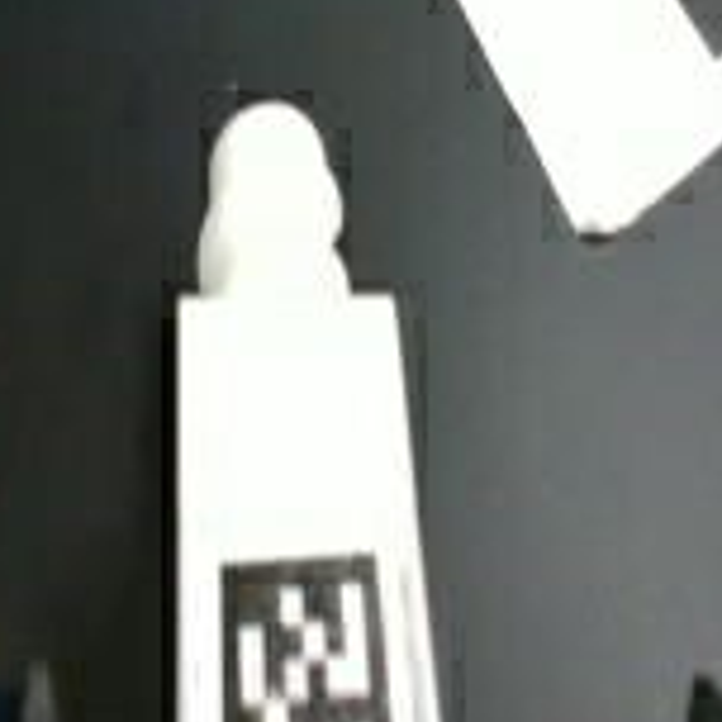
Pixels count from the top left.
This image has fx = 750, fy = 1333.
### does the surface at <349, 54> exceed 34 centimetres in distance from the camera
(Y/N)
N

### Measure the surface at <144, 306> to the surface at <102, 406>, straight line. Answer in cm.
1.4 centimetres

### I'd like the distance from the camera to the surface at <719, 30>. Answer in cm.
18.7 centimetres

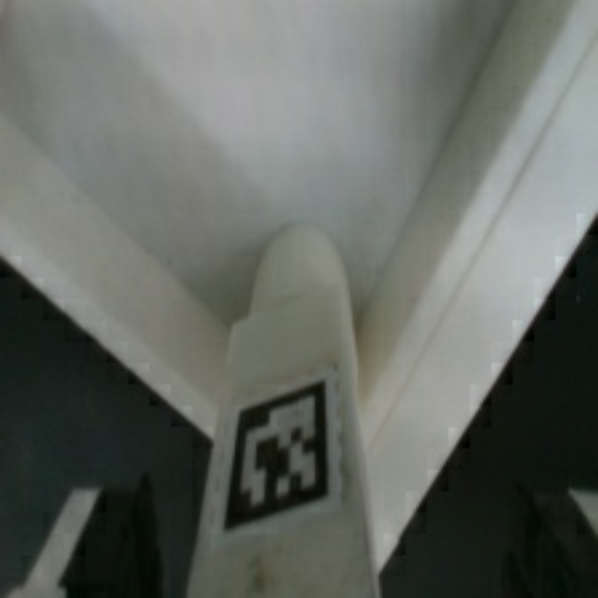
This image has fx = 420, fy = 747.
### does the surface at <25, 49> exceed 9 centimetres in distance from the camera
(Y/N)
Y

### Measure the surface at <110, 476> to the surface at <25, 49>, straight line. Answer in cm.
9.2 centimetres

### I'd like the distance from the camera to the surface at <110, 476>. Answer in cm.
16.7 centimetres

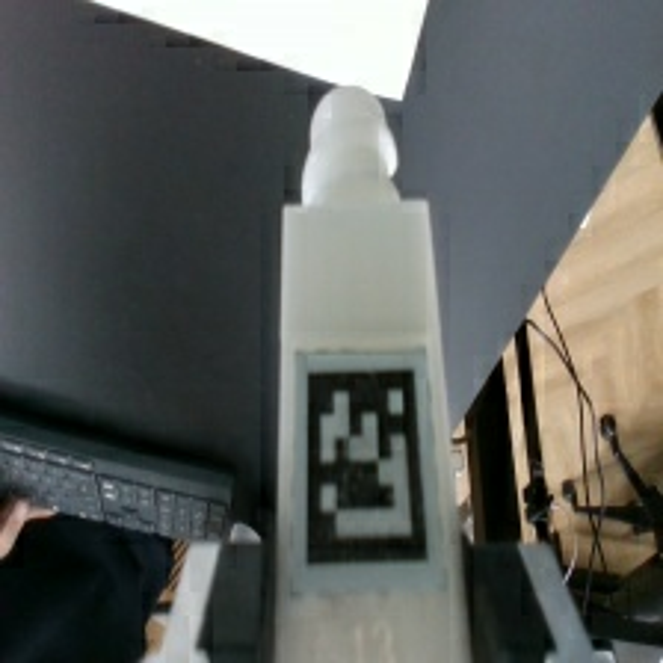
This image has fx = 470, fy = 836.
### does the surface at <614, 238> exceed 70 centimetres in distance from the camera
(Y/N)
Y

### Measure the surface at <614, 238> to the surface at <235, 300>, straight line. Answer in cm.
143.7 centimetres

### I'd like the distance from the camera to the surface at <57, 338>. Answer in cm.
40.4 centimetres

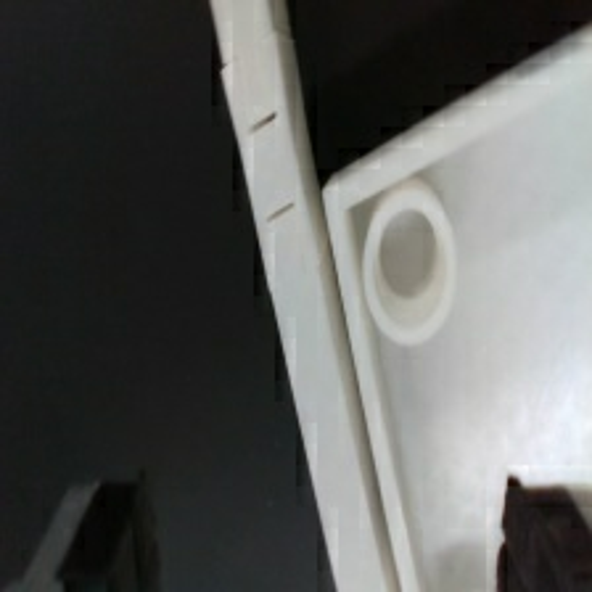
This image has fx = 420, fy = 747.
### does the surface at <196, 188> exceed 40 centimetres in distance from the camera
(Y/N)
N

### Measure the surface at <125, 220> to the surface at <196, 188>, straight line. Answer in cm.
3.9 centimetres

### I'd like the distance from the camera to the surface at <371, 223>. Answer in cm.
15.4 centimetres

